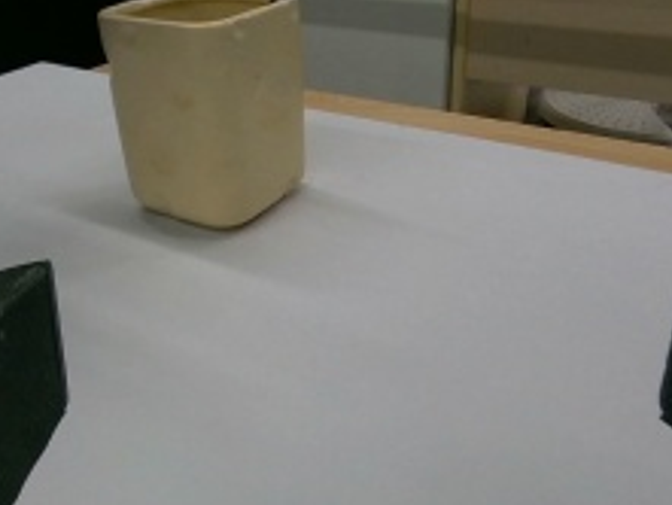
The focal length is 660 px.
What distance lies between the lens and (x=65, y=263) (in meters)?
0.328

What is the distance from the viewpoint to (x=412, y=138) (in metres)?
0.457

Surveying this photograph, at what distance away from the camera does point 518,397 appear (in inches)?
9.54

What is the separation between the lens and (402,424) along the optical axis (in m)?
0.232

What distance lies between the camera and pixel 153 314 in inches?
11.40

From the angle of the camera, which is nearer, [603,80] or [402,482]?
[402,482]

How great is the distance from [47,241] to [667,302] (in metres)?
0.303

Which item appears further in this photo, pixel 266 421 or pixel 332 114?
pixel 332 114

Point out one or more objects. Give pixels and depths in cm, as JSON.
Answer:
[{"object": "cup", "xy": [208, 101], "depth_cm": 30.6}]

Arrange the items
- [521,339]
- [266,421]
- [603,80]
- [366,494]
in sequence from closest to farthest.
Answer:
[366,494]
[266,421]
[521,339]
[603,80]

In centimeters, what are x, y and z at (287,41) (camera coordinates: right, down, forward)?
(-2.5, -10.7, 33.1)

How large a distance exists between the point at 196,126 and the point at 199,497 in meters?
0.176

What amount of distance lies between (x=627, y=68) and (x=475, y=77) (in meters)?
0.326

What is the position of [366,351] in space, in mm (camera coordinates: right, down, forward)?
(12, 39, 266)

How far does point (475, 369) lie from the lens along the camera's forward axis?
0.256 m

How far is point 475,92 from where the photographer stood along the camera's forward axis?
1.644m

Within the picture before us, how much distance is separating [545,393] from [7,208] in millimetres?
314

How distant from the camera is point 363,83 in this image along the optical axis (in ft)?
5.489
